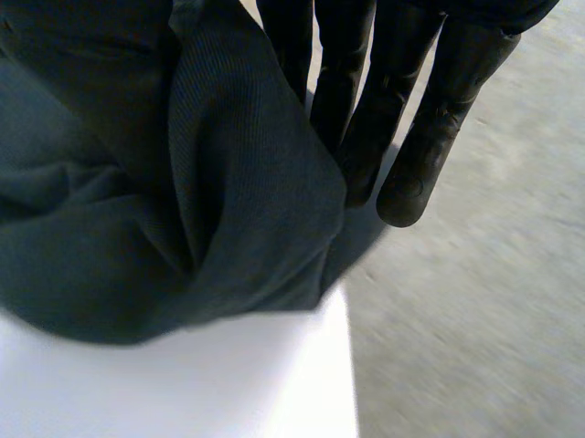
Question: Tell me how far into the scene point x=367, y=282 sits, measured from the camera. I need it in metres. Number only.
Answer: 0.571

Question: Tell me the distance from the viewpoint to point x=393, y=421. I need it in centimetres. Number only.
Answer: 67.6

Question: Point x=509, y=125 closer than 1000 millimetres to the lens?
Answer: yes

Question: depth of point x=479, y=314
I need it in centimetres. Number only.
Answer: 57.3

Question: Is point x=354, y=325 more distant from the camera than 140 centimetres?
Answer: no

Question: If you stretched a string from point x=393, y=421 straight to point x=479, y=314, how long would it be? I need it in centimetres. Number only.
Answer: 27.5

